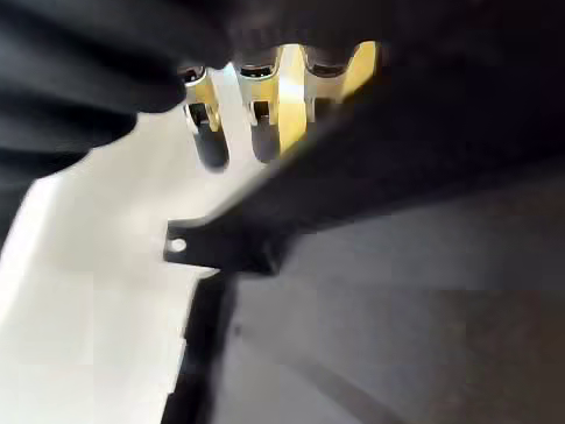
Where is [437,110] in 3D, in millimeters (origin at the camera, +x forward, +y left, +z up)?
(128, -55, 36)

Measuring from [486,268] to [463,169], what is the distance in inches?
1.60

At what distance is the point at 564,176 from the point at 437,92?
0.047m

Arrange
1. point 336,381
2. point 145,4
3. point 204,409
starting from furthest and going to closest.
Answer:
point 204,409, point 336,381, point 145,4

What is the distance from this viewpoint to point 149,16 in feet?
0.325

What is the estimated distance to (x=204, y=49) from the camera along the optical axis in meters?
0.112

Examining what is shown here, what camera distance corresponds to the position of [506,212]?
0.370 feet

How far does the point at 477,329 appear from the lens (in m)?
0.102

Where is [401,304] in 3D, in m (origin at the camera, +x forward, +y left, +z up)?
(0.126, -0.042, -0.032)

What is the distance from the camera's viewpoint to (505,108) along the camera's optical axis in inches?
4.65

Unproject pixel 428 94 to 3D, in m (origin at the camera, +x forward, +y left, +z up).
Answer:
(0.127, -0.051, 0.041)

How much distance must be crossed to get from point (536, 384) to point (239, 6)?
123 mm

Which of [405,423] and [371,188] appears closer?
[405,423]

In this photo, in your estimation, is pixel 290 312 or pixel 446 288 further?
pixel 290 312

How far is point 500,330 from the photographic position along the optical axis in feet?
0.319

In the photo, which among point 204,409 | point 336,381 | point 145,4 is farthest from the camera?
point 204,409

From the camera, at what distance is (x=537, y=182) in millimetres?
109

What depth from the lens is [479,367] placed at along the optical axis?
9.7 centimetres

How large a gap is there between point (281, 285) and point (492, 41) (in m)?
0.136

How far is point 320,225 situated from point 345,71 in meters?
0.076

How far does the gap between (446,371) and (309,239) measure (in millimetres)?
95

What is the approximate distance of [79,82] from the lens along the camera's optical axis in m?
0.108

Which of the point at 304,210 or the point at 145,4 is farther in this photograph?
the point at 304,210
